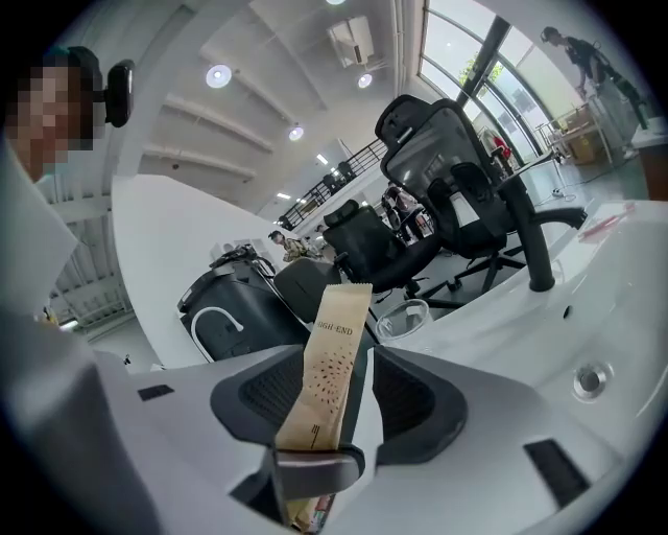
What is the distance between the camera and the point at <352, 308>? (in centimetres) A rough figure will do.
12 centimetres
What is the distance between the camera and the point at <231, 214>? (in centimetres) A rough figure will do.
268 centimetres
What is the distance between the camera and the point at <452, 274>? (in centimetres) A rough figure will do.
109 centimetres
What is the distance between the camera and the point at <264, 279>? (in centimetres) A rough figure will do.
101 centimetres
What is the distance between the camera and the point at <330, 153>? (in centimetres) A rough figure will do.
483 centimetres
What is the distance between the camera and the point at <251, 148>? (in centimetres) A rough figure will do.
426 centimetres
